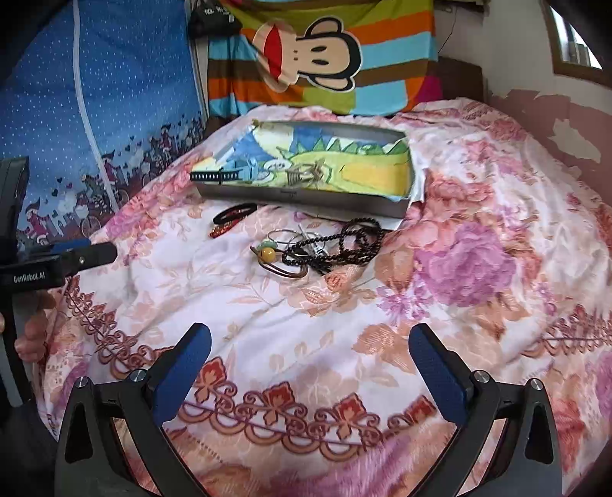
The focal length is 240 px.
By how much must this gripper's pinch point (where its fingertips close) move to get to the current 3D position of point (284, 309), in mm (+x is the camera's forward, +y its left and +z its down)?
(56, 19, 5)

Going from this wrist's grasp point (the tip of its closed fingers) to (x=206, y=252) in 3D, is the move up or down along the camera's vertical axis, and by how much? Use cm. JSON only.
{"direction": "up", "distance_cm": 4.4}

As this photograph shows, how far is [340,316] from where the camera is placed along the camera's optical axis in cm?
17.6

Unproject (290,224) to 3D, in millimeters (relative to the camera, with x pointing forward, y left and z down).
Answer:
(313, 23, -45)

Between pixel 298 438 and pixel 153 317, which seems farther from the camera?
pixel 153 317

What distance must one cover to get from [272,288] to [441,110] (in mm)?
1422

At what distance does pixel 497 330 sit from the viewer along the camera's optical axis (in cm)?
14.6

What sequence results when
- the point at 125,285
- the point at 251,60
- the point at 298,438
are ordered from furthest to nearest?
the point at 251,60 → the point at 125,285 → the point at 298,438

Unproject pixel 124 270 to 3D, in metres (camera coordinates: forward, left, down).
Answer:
(0.267, 0.266, 0.017)

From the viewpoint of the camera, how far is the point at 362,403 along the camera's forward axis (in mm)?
137

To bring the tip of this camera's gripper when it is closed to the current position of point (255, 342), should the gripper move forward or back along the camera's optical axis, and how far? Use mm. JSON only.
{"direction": "forward", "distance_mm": 27}

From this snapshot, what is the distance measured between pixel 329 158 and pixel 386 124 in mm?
486

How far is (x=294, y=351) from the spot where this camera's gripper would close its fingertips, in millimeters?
40

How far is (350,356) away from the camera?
16.1cm

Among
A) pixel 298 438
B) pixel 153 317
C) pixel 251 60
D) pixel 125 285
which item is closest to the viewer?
pixel 298 438

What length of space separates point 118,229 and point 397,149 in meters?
0.552

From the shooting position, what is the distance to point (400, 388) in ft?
0.455

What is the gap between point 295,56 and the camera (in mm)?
1092

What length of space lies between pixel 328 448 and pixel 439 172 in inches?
17.63

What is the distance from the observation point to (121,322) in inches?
6.29

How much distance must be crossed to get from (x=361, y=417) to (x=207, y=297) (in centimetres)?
16.1

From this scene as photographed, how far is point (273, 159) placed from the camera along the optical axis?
0.428m

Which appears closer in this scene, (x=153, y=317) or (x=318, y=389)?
(x=318, y=389)

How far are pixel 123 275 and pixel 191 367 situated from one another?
0.912ft

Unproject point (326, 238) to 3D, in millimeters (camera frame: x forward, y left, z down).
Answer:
(283, -23, -24)

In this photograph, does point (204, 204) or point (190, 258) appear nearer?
point (190, 258)

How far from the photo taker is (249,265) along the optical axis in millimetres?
264
